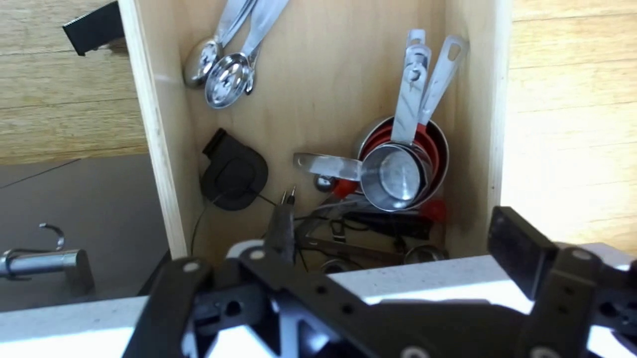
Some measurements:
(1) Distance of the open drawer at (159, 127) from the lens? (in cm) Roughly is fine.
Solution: 25 cm
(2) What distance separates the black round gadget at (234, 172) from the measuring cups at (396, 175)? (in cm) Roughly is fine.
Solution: 15 cm
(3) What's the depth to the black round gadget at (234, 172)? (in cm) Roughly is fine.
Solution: 34 cm
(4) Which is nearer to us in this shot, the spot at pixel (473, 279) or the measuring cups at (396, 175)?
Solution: The spot at pixel (473, 279)
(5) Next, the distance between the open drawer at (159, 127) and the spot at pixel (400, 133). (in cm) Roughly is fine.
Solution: 19 cm
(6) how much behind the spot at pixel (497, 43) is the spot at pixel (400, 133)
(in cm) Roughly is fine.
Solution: 4 cm
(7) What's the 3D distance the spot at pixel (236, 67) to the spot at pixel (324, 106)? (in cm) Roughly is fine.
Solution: 9 cm
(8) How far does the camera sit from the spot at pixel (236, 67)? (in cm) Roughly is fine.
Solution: 32 cm
